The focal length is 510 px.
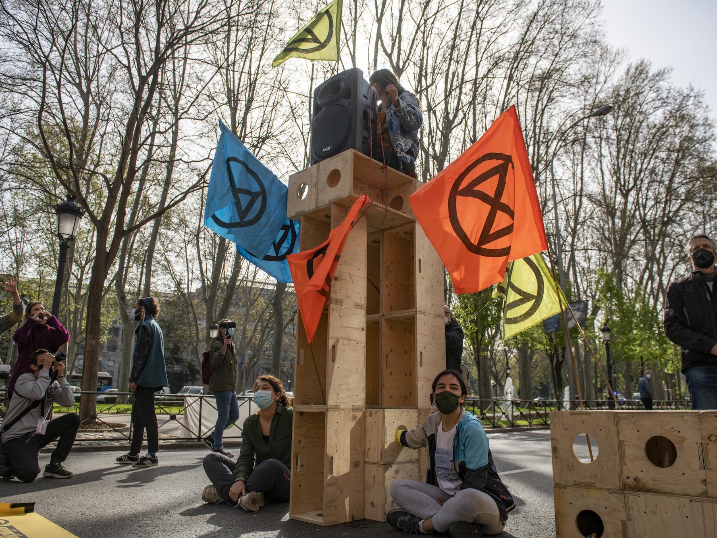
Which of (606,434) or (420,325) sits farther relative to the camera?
(420,325)

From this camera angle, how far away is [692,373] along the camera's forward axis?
13.8 feet

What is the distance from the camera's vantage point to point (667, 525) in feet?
8.80

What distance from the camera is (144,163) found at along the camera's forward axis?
10690 millimetres

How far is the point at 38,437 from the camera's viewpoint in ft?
17.8

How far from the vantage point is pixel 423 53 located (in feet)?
54.4

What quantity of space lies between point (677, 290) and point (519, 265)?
81.6 inches

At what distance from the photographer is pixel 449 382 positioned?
3.87 metres

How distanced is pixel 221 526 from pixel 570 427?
2546 mm

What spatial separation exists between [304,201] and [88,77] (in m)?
11.9

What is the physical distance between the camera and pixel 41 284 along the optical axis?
93.9 feet

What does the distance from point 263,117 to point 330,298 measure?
13654 millimetres

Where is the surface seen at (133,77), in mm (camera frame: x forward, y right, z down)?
(12160, -5272, -4489)

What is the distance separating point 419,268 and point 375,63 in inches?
499

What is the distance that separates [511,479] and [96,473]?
4.84 metres

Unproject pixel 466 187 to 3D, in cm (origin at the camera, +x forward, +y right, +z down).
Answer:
(420, 89, -67)

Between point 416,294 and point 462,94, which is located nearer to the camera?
point 416,294

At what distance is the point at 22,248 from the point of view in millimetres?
27494

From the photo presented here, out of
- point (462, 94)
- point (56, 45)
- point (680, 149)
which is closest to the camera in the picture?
point (56, 45)

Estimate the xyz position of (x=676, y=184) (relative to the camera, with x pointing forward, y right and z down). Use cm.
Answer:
(2799, 1757, -468)

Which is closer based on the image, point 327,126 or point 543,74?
point 327,126

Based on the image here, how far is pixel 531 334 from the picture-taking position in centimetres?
2349

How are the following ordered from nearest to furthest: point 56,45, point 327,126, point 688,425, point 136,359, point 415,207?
1. point 688,425
2. point 415,207
3. point 327,126
4. point 136,359
5. point 56,45
